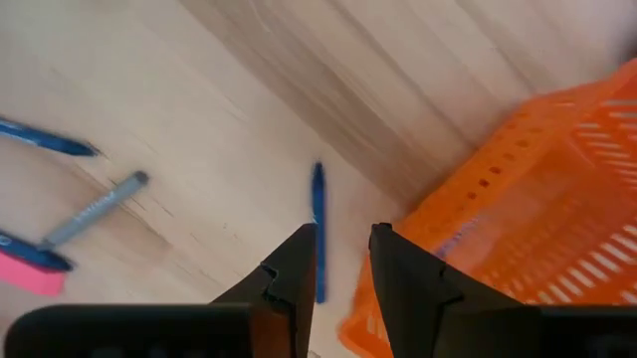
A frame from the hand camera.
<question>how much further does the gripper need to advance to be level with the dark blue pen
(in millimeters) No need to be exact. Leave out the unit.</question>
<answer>69</answer>
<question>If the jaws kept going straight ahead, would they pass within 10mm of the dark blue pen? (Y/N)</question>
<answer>N</answer>
